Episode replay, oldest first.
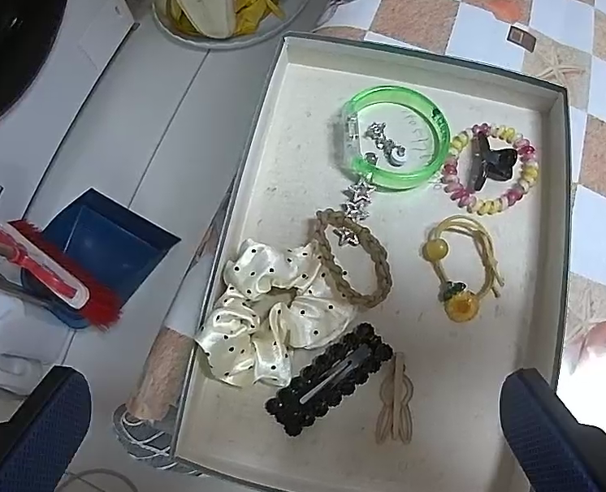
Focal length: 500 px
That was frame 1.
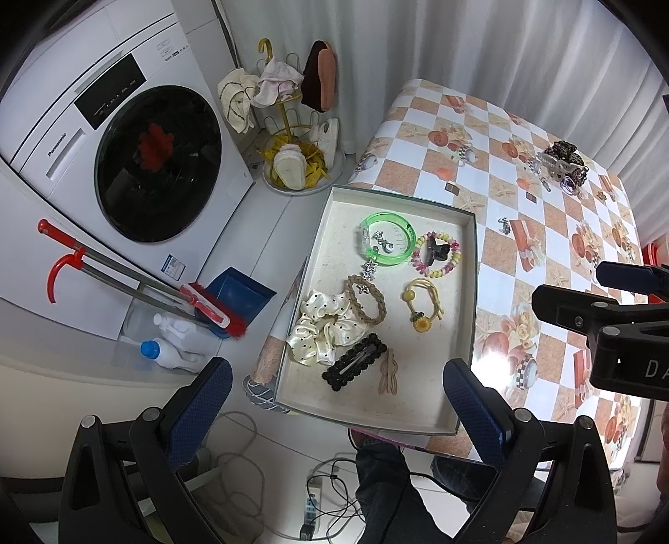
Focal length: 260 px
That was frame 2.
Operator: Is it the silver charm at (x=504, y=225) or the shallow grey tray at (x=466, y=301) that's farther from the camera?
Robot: the silver charm
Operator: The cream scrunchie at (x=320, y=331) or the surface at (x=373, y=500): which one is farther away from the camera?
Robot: the surface at (x=373, y=500)
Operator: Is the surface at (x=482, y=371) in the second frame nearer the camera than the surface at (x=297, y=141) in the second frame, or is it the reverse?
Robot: the surface at (x=482, y=371) in the second frame
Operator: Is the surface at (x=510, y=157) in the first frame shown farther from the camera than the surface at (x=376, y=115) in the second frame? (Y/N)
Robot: N
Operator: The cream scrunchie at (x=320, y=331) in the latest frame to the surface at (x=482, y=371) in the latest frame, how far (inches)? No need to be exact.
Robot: 9 inches
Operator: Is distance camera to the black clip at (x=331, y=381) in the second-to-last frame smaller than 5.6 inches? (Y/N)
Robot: N
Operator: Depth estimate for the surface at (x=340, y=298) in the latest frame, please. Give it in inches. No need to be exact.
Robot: 12 inches
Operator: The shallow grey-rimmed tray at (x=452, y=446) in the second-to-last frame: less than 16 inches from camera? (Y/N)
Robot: Y
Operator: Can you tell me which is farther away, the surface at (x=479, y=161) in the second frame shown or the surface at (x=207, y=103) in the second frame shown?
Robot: the surface at (x=207, y=103) in the second frame shown
